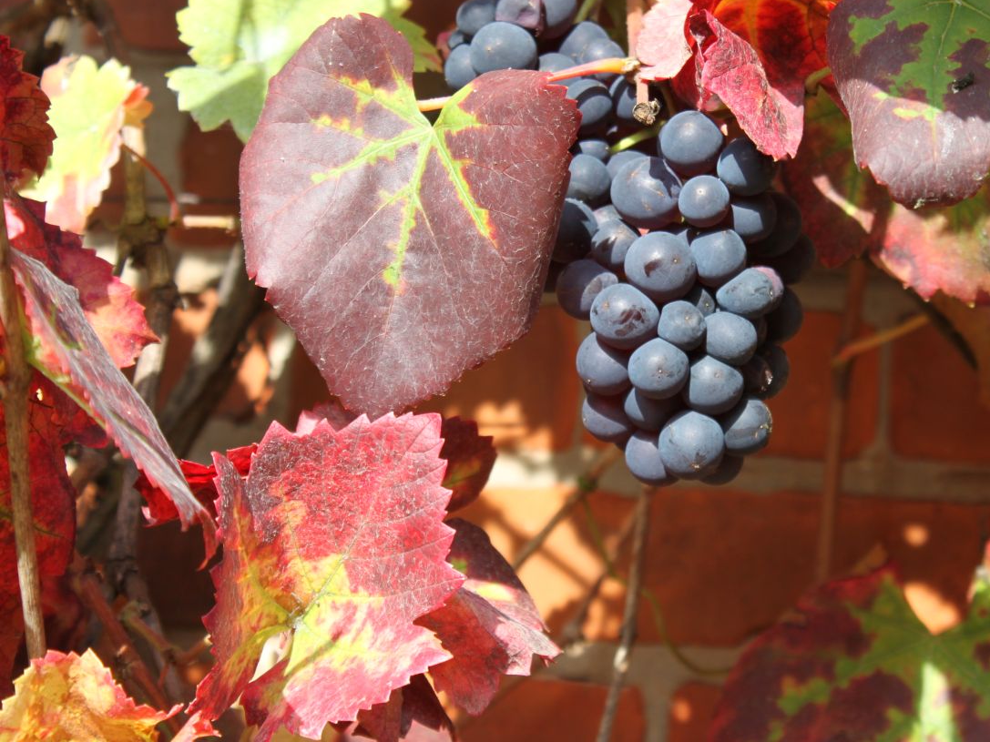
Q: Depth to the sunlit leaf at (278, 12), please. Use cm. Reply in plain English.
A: The sunlit leaf at (278, 12) sits about 49.6 centimetres away.
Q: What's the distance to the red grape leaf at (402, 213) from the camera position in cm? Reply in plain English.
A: Roughly 40.5 centimetres.
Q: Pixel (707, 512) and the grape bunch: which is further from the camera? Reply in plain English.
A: That's pixel (707, 512).
